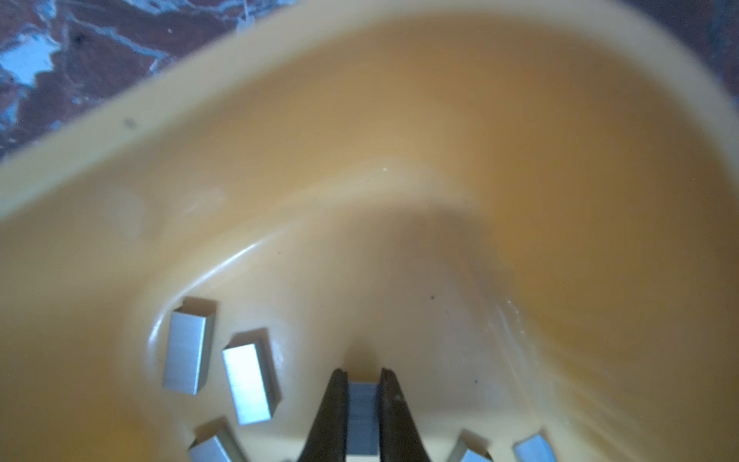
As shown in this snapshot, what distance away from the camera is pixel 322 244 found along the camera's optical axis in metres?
0.10

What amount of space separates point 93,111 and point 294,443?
13.7 centimetres

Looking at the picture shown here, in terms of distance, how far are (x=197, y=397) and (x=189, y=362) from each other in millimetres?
16

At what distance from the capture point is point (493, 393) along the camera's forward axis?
0.337 ft

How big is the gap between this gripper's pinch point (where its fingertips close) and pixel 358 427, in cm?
1.4

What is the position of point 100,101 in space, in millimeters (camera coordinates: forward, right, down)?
(93, -93, -44)

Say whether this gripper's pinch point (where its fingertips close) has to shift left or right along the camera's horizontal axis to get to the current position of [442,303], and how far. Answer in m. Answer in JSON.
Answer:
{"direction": "right", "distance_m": 0.033}

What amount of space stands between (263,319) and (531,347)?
0.10 metres

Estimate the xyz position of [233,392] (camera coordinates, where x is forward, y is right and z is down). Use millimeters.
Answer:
(94, -45, 54)

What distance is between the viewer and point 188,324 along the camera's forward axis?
92 mm

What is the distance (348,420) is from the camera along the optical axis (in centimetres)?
9.0

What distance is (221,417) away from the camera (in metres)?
0.10

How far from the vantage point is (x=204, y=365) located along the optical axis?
0.312ft

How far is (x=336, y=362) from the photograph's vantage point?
0.10m

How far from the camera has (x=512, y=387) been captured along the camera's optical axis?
0.10m

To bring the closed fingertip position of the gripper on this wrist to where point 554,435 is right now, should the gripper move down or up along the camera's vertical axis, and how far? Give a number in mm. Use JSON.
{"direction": "down", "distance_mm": 26}

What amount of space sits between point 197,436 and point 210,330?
0.133 ft

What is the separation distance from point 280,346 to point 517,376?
0.09m

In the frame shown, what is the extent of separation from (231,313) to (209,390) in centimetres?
3.0

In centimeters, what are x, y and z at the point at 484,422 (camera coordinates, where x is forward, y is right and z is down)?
(10.3, 5.0, 7.1)

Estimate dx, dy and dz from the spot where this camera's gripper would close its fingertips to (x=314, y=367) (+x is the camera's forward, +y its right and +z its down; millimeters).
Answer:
(5, -16, -2)

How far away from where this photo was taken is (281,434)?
0.330 feet
